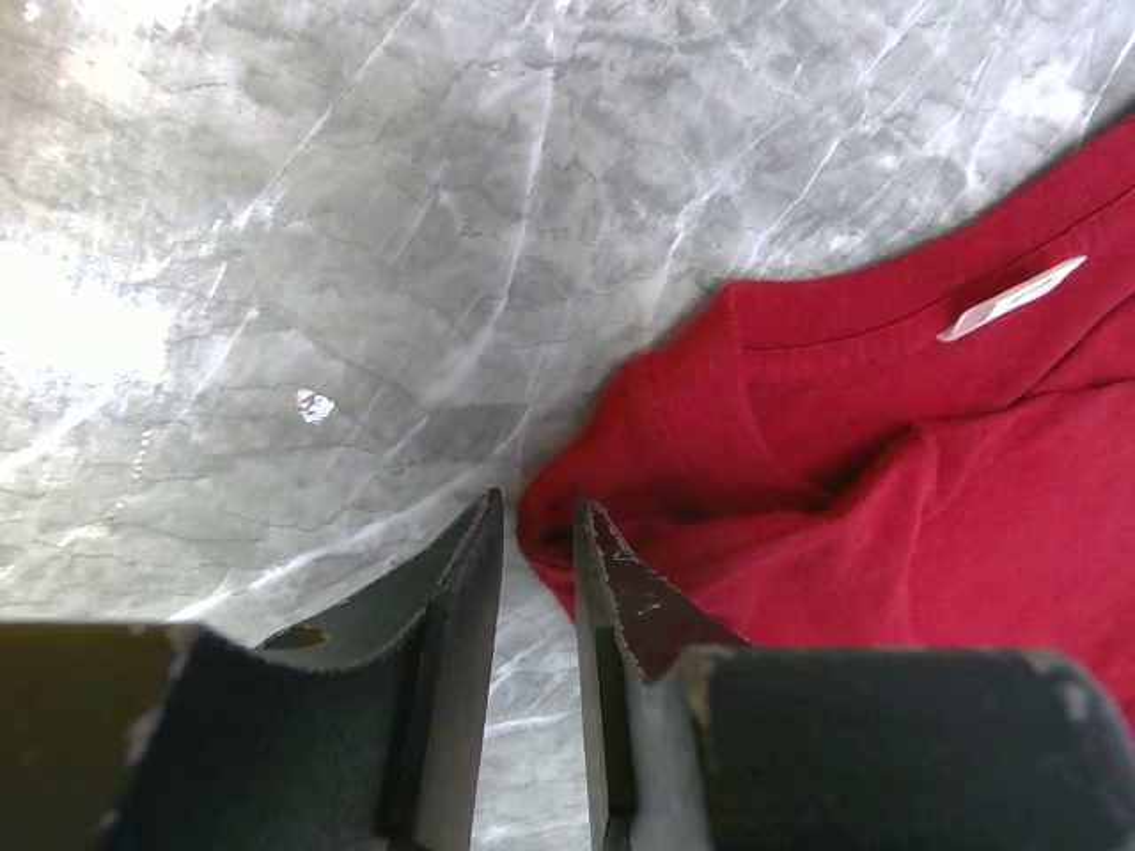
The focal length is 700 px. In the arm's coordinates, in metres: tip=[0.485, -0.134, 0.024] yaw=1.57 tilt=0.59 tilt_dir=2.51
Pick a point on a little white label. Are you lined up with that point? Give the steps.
Little white label: pixel (1011, 296)
Spot straight below the gripper: (528, 499)
Offset right in the picture ≈ 0.112 m
Offset up in the picture ≈ 0.041 m
Picture right, in the arm's axes = (cos(yaw), sin(yaw)) = (cos(1.57), sin(1.57)) = (0.001, 1.000)
Picture up, in the arm's axes = (-sin(yaw), cos(yaw)) = (-1.000, 0.001)
Move = offset right × picture right + offset up × picture up = 0.112 × (0.001, 1.000) + 0.041 × (-1.000, 0.001) = (-0.041, 0.112) m
Goal = tip + move = (0.485, -0.134) + (-0.041, 0.112) = (0.444, -0.022) m
Length of the move = √((-0.041)² + 0.112²) = 0.119 m
Lined up (within 0.02 m)? 0.119 ≥ 0.02, so no
